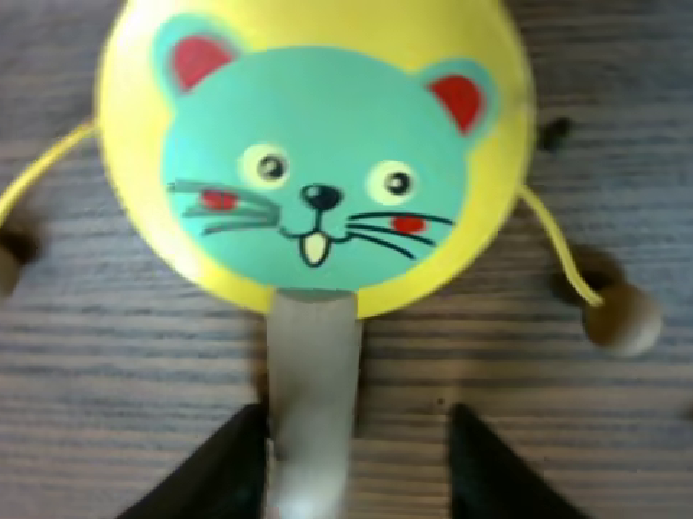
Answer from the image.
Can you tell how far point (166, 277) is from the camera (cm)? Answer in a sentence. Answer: The distance from the camera to point (166, 277) comes out to 7.9 centimetres.
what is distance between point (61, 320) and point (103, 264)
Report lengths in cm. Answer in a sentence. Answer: The direct distance between point (61, 320) and point (103, 264) works out to 1.7 centimetres.
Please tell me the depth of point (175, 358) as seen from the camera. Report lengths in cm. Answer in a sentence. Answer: The camera is separated from point (175, 358) by 9.0 centimetres.
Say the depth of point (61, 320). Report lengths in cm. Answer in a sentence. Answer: Point (61, 320) has a depth from the camera of 8.5 centimetres.
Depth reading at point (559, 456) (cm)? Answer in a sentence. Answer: Relative to the camera, point (559, 456) sits at a depth of 10.9 centimetres.
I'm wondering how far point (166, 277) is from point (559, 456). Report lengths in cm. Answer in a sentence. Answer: The distance of point (559, 456) from point (166, 277) is about 9.6 centimetres.
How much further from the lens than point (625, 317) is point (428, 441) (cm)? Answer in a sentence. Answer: With point (625, 317) set to zero depth, point (428, 441) sits at 3.0 centimetres.
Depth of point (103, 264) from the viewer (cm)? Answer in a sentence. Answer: The depth of point (103, 264) is 7.7 centimetres.
